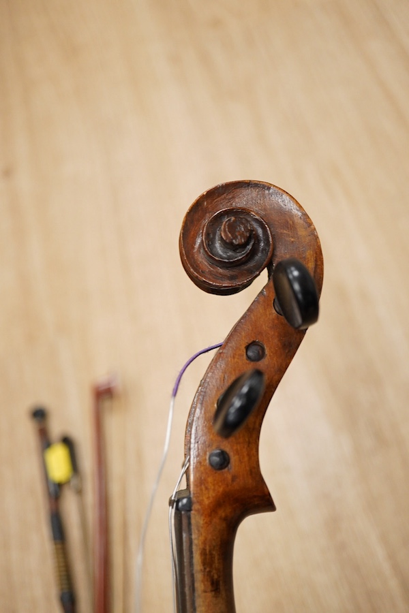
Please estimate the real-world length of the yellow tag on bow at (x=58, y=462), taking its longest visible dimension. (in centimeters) 2.3 centimetres
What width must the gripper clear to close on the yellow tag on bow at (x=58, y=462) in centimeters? 1.4 centimetres
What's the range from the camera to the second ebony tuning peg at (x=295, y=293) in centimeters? 25.5 centimetres
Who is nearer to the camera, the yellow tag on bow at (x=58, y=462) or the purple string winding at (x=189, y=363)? the purple string winding
